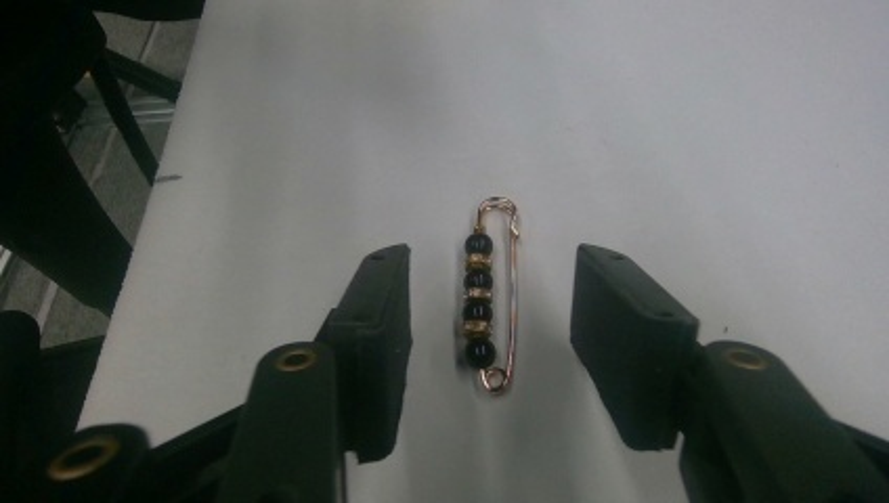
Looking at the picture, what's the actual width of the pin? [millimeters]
roughly 14 mm

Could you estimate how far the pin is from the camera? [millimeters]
roughly 111 mm

